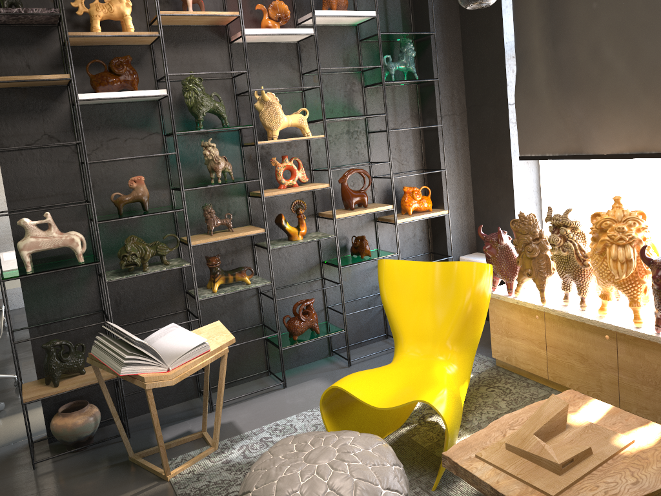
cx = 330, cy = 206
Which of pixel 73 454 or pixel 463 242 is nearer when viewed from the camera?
pixel 73 454

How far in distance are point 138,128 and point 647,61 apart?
9.73 ft

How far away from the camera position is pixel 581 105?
355 cm

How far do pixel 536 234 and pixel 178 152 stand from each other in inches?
83.6

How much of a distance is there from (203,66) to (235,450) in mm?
2303

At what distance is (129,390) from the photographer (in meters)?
3.55

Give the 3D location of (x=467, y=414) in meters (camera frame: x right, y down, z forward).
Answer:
(0.76, 1.16, 3.17)

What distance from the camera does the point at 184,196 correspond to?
3377 mm

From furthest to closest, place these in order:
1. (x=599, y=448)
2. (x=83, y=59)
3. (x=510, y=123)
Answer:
(x=510, y=123) > (x=83, y=59) > (x=599, y=448)

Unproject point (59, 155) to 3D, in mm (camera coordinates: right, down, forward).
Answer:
(-1560, -292, 3289)

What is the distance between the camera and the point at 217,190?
375cm

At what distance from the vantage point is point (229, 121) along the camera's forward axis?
3760 millimetres

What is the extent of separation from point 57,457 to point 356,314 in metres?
2.14

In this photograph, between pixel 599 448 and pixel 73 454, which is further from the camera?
pixel 73 454

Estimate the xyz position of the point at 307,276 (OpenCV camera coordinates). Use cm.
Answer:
(-16, 50, 411)

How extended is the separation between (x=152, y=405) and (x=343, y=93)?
2.46 metres

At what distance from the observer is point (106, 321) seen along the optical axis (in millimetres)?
2999

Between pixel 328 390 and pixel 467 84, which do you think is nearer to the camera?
pixel 328 390

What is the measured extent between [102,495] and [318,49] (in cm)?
281

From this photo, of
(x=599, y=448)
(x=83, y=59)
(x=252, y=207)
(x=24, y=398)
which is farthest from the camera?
(x=252, y=207)

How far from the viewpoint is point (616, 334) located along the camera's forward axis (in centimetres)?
291

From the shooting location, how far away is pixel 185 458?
9.93 ft

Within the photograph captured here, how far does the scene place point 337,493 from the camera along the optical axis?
2049mm
